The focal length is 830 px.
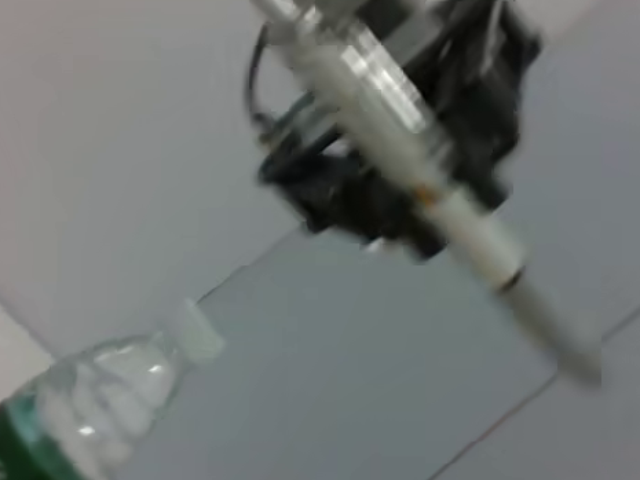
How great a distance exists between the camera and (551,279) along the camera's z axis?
695mm

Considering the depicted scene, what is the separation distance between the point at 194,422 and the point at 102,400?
39.9 cm

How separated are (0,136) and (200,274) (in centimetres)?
25.0

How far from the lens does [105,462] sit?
0.407 meters

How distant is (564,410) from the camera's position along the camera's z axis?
59.5cm

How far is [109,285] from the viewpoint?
35.16 inches

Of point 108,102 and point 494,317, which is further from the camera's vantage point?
point 108,102

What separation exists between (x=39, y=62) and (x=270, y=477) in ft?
1.409

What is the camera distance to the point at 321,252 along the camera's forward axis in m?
0.888

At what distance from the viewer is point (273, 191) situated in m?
0.918

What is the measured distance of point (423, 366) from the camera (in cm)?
69.4

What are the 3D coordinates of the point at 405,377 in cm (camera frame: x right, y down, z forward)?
(7.1, 11.5, 69.5)

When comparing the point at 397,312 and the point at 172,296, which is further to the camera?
the point at 172,296

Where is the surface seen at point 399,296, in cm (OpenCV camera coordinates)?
(7.4, 5.3, 77.3)

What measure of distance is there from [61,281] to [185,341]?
50.2 centimetres

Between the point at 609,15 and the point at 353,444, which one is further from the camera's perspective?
the point at 609,15

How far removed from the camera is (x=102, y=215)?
859 millimetres

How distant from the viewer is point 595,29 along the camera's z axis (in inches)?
37.14

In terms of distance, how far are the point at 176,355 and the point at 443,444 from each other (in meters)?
0.283

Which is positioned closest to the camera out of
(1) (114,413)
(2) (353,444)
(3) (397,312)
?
(1) (114,413)

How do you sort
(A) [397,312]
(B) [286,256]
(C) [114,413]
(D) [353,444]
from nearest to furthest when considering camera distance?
(C) [114,413] → (D) [353,444] → (A) [397,312] → (B) [286,256]

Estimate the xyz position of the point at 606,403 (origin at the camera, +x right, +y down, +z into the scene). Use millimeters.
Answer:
(201, 115, 583)

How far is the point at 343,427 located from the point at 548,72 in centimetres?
47.6
